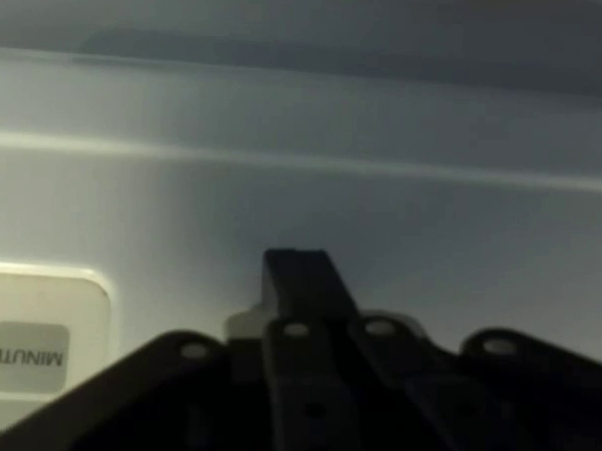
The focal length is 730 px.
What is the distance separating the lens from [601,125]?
22.6cm

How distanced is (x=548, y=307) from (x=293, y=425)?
12.1cm

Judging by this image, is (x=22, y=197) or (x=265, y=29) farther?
(x=265, y=29)

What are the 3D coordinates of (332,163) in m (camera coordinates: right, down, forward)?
(0.008, -0.017, 0.199)

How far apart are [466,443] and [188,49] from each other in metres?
0.25

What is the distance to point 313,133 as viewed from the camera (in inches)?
7.92

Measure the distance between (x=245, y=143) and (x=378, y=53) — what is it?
0.498ft

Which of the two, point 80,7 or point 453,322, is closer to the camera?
point 453,322

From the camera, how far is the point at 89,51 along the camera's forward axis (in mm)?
303

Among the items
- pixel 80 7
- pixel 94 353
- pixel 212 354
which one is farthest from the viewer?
pixel 80 7

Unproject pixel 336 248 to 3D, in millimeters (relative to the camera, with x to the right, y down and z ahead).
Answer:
(9, 6, 191)

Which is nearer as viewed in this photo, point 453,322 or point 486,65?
point 453,322

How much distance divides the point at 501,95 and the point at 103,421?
0.17 m

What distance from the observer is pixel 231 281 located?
0.18 meters

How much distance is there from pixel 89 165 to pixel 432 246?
3.58 inches

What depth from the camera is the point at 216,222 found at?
0.18m

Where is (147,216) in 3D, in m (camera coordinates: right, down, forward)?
(-0.039, -0.002, 0.181)

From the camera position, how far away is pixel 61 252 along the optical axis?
0.566ft

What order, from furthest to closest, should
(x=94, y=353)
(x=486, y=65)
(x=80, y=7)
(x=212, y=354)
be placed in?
(x=486, y=65)
(x=80, y=7)
(x=94, y=353)
(x=212, y=354)

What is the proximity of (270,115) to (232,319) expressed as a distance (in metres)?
0.06

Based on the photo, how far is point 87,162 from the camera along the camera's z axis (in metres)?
0.18

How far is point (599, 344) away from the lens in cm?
20.0

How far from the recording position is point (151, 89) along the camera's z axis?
0.635ft
